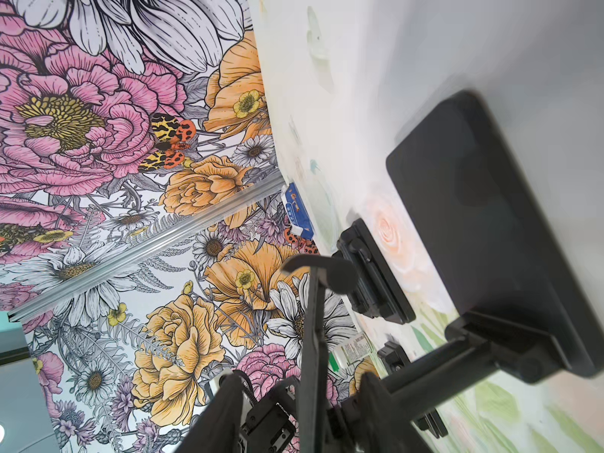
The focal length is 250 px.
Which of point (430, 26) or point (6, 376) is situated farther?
point (6, 376)

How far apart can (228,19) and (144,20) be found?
10.3cm

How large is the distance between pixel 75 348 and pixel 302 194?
85.8cm

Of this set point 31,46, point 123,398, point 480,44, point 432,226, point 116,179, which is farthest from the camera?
point 123,398

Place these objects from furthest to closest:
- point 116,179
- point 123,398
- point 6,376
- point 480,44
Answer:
point 6,376 → point 123,398 → point 116,179 → point 480,44

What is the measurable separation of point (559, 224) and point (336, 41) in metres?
0.161

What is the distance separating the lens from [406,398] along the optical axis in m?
0.112

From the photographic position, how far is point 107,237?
672 millimetres

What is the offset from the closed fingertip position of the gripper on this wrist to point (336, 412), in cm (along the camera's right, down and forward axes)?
(1.6, 2.8, 2.5)

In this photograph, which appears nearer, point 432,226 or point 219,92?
point 432,226

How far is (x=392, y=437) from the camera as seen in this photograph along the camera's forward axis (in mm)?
60

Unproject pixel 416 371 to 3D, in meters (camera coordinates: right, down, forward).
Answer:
(0.056, 0.066, 0.122)

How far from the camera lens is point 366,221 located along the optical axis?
0.276 meters

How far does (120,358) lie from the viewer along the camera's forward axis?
2.543 ft

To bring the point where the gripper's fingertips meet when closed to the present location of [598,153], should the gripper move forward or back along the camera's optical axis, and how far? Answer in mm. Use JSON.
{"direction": "back", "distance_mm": 20}

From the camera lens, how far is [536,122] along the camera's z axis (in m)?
0.084

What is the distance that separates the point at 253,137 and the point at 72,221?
431mm

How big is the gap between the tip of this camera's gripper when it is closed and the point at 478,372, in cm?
8.4

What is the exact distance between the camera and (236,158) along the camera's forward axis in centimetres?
64.6

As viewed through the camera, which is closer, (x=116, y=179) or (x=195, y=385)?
(x=116, y=179)

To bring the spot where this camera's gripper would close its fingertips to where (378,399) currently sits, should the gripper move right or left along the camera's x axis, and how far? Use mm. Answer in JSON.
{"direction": "right", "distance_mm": 22}

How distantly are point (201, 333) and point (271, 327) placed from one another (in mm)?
221

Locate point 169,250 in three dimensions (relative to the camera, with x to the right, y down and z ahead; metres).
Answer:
(-0.438, 0.074, 0.832)

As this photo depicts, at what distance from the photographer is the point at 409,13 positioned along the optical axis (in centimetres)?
11.4

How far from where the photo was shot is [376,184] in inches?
8.44

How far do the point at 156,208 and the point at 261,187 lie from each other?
309 mm

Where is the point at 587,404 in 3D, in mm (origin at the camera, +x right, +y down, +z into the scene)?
(126, 73, 110)
